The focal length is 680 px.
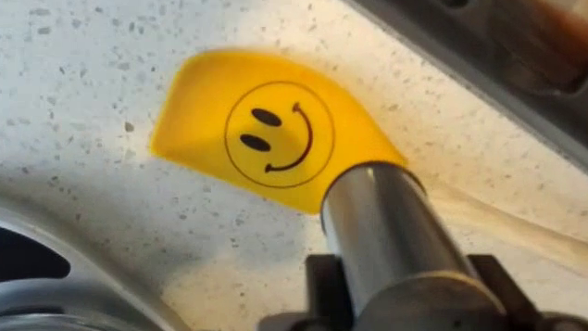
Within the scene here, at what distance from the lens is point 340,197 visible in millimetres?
185

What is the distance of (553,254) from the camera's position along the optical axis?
1.163 feet

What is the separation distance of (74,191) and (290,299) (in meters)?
0.124

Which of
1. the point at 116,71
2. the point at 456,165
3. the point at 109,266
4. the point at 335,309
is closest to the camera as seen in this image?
the point at 335,309

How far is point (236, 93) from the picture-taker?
11.73 inches

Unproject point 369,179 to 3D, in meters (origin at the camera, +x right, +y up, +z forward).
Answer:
(0.021, -0.004, 0.186)

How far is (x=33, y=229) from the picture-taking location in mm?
293

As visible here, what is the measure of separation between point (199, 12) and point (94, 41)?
0.148 ft

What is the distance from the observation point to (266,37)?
0.978ft

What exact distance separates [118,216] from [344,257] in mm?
185

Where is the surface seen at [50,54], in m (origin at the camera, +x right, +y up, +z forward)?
(-0.101, 0.046, 0.284)

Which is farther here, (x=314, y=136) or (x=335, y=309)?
(x=314, y=136)

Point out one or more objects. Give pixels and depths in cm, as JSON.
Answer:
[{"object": "cylindrical steel shaker", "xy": [391, 231], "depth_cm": 15.8}]

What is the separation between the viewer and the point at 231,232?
0.332m

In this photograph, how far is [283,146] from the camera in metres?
0.305

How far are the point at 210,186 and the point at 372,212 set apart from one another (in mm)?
163

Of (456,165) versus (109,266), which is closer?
(109,266)

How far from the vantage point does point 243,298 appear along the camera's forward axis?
35.0 cm
